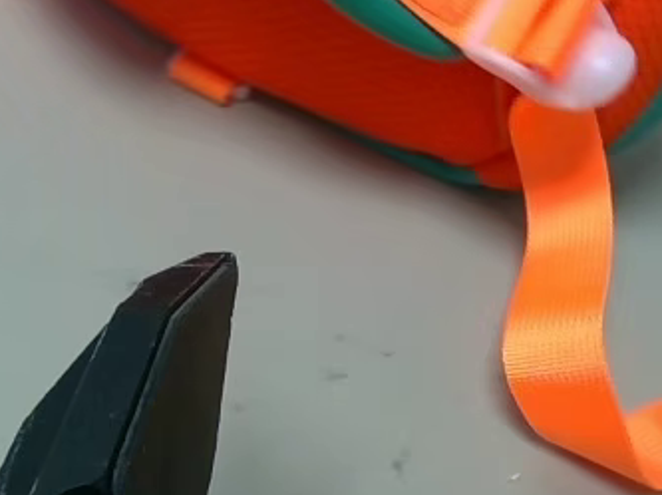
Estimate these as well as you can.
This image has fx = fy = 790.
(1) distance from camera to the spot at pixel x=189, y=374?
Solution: 10.2 cm
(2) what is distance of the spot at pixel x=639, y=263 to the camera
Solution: 24.7 cm
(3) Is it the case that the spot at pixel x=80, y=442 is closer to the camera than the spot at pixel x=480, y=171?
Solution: yes
